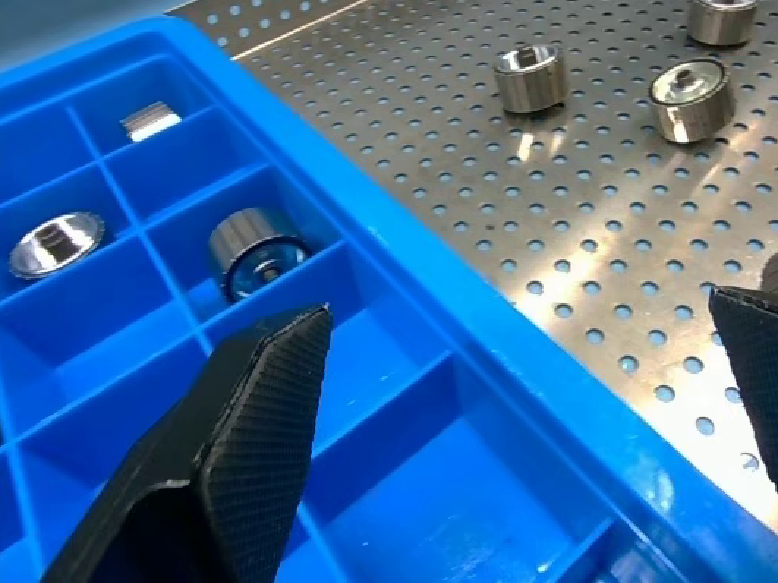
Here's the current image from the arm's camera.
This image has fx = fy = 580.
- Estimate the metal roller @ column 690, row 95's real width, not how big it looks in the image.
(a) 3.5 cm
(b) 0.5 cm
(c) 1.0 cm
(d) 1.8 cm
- a
